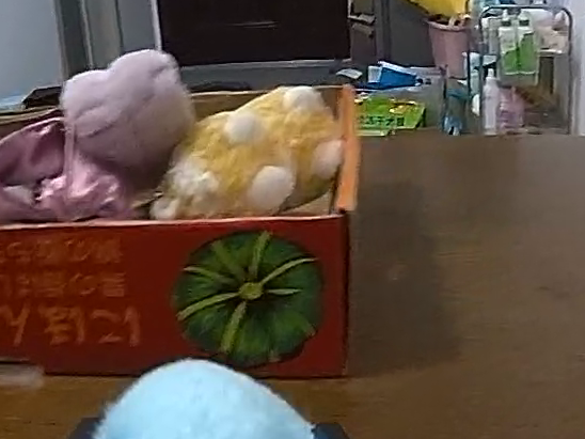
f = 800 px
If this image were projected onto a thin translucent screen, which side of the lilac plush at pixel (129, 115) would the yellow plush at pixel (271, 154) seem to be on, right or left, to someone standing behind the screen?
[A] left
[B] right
[A]
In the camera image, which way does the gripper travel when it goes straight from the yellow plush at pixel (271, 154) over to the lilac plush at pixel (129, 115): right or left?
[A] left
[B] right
[A]
